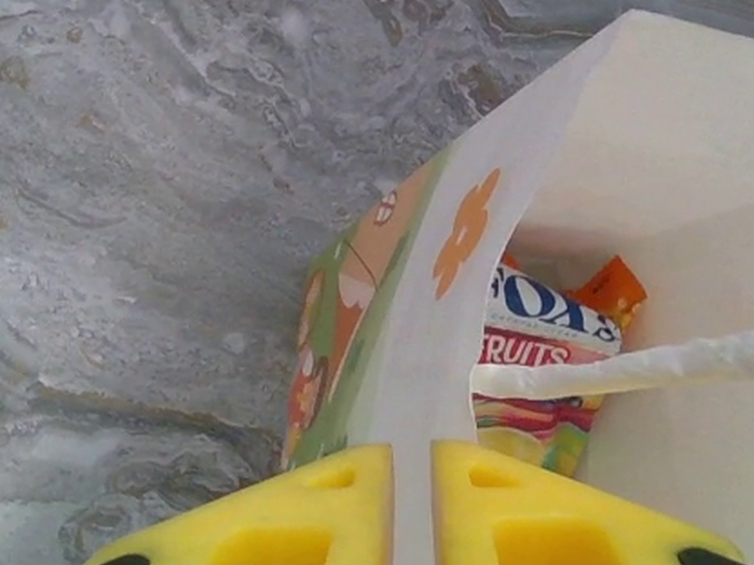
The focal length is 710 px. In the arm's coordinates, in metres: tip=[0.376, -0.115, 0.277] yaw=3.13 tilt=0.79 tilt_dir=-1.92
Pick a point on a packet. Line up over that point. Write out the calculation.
Packet: at (537, 328)
Where the gripper would land: (229, 440)
Gap right in the image ≈ 0.105 m
Gap up in the image ≈ 0.043 m
Image right, in the arm's axes = (cos(yaw), sin(yaw)) = (cos(3.13), sin(3.13)) = (-1.000, 0.012)
Image up, in the arm's axes = (-sin(yaw), cos(yaw)) = (-0.012, -1.000)
Move = gap right × image right + gap up × image up = 0.105 × (-1.000, 0.012) + 0.043 × (-0.012, -1.000) = (-0.106, -0.042) m
Target = tip + move = (0.376, -0.115) + (-0.106, -0.042) = (0.270, -0.157) m
Length of the move = √((-0.106)² + (-0.042)²) = 0.114 m
Lined up before the move (within 0.02 m)? 0.114 ≥ 0.02, so no
